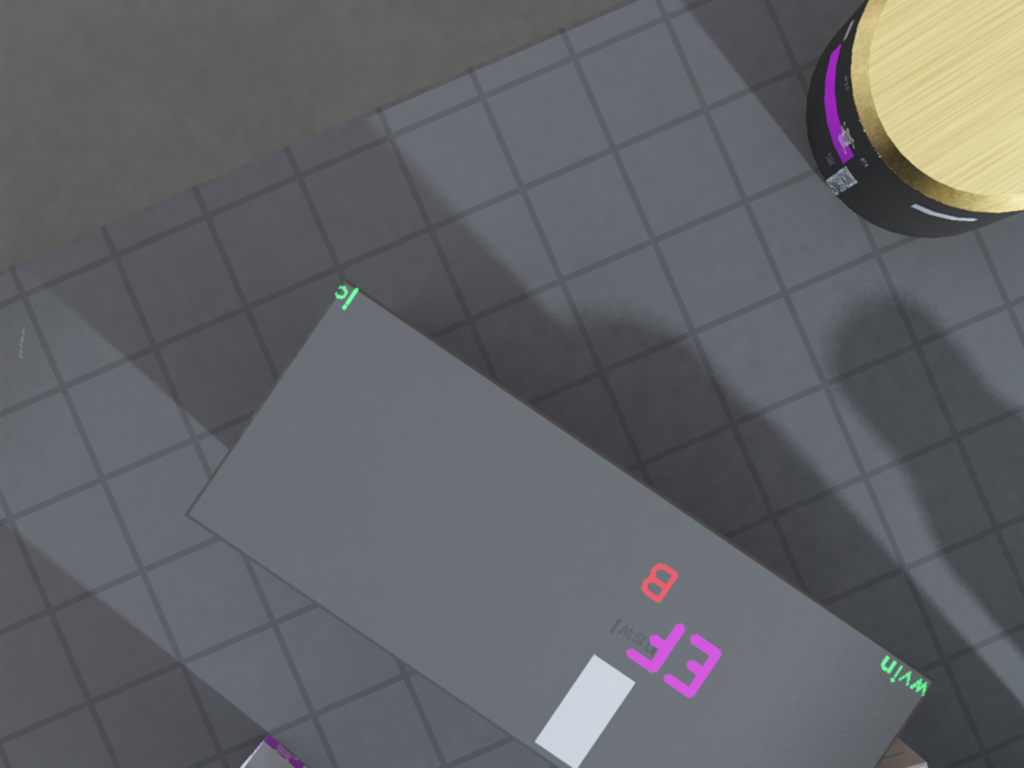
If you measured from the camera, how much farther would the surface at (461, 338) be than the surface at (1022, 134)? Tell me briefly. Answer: Depth difference is 110 millimetres.
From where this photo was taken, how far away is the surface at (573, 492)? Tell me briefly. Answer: About 563 millimetres from the camera.
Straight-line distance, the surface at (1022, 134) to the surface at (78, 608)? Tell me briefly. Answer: Just about 313 millimetres.
